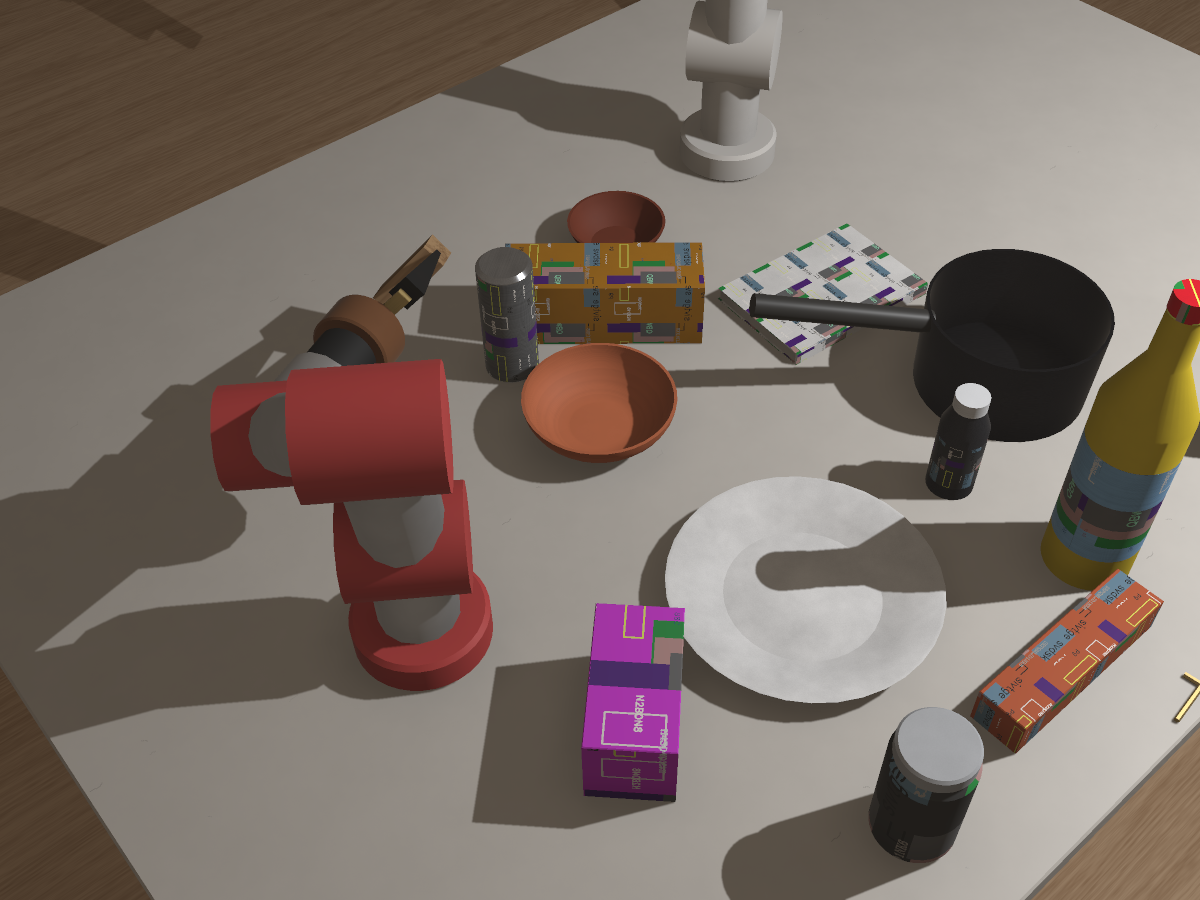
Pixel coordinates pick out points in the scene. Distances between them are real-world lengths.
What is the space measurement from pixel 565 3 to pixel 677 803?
8.332 feet

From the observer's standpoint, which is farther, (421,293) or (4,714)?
(4,714)

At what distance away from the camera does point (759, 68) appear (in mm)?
1412

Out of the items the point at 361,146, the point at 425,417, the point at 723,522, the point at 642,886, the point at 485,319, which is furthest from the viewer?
the point at 361,146

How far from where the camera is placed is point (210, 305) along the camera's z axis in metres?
1.388

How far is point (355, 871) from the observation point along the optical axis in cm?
96.9

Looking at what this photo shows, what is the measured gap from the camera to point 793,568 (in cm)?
114.3

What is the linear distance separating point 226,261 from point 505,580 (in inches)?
21.20

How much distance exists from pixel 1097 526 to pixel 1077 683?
5.13 inches

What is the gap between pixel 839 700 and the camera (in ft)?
3.392

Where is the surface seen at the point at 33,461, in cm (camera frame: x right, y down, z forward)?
(-53.2, 1.1, 124.4)

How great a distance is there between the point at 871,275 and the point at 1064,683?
1.691 ft

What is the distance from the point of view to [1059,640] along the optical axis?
1.049 meters

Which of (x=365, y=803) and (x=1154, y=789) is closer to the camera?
(x=365, y=803)

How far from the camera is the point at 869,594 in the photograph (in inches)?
44.21

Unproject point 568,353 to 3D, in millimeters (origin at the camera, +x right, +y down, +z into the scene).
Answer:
(-30, -93, 1278)

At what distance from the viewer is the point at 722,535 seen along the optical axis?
3.802 ft

